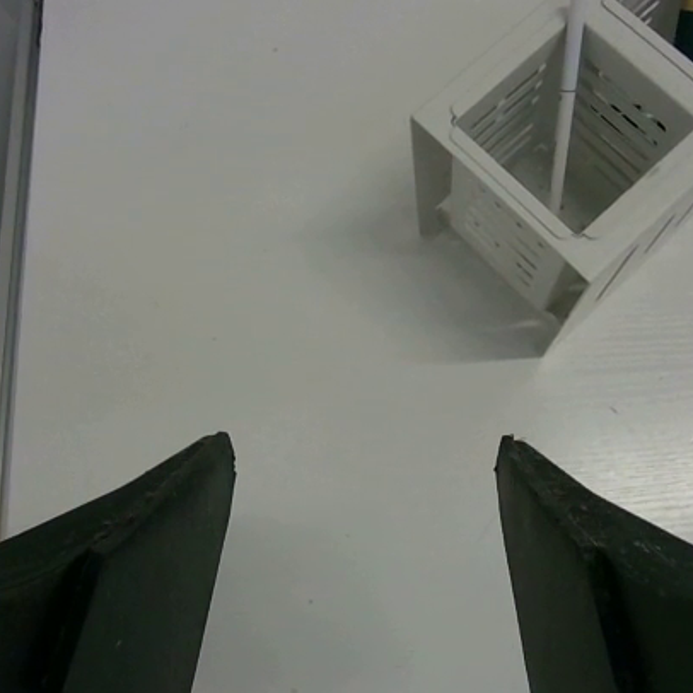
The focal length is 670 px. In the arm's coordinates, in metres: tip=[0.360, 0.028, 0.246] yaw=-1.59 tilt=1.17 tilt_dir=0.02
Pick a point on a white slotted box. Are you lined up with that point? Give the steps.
White slotted box: pixel (666, 127)
Going straight down, the gripper lands at: (420, 522)
Offset right in the image: about 0.121 m
Offset up in the image: about 0.162 m
Image right, in the arm's axes = (cos(yaw), sin(yaw)) = (cos(-1.59), sin(-1.59)) = (-0.019, -1.000)
Image up, in the arm's axes = (-sin(yaw), cos(yaw)) = (1.000, -0.019)
Move = offset right * image right + offset up * image up = 0.121 * (-0.019, -1.000) + 0.162 * (1.000, -0.019) = (0.160, -0.124) m
New position = tip + move = (0.360, 0.028) + (0.160, -0.124) = (0.520, -0.096) m
Distance to move = sqrt(0.160^2 + (-0.124)^2) = 0.202 m
Lined up (within 0.02 m)? 0.202 >= 0.02, so no
